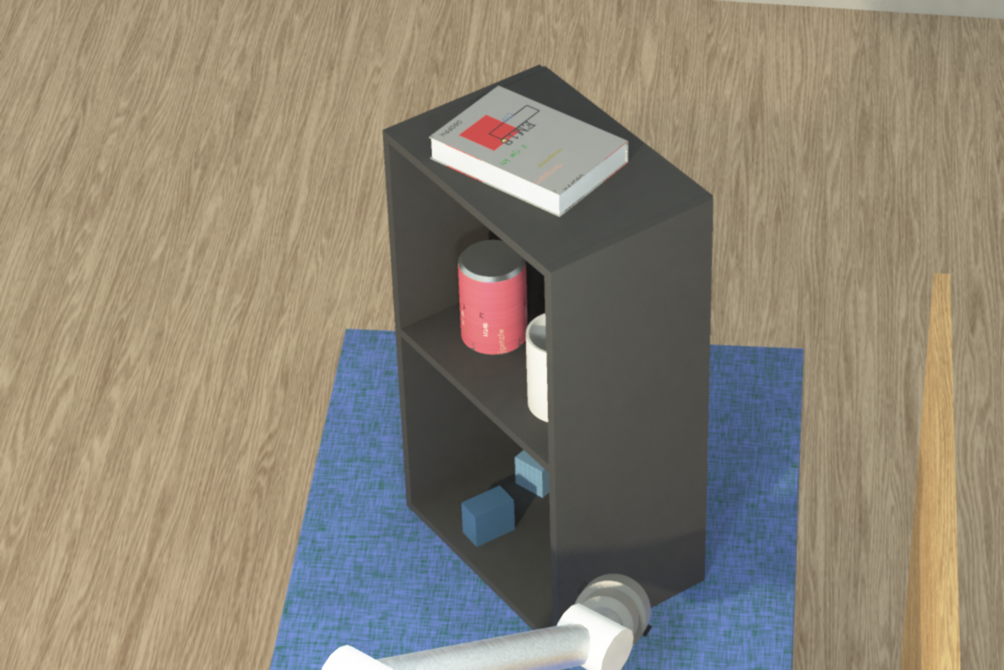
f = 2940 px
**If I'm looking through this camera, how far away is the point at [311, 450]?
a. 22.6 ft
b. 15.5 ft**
b.

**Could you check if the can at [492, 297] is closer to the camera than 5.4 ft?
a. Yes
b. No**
b.

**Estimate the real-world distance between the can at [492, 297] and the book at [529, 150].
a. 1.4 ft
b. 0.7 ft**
b.

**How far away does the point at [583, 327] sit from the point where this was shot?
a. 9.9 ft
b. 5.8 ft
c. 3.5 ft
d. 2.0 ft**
a.

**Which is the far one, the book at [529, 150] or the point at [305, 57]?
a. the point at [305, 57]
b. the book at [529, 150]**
a.

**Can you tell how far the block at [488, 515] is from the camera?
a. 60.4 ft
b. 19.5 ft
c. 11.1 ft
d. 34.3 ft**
c.

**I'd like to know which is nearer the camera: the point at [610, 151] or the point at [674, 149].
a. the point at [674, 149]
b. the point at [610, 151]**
b.

